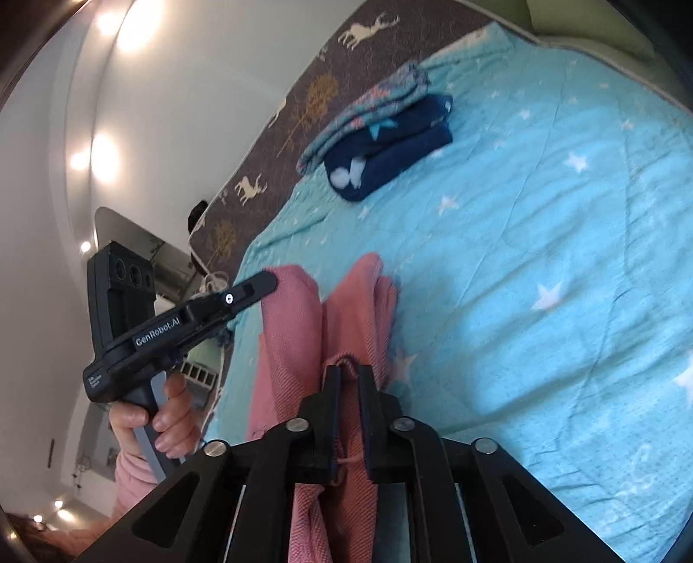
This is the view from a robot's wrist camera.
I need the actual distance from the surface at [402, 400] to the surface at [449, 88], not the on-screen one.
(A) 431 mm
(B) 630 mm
(B)
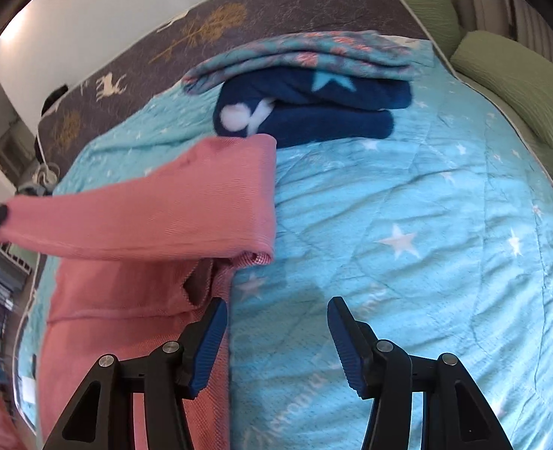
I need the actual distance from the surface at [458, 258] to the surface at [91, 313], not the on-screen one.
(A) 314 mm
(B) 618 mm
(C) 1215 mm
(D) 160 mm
(A)
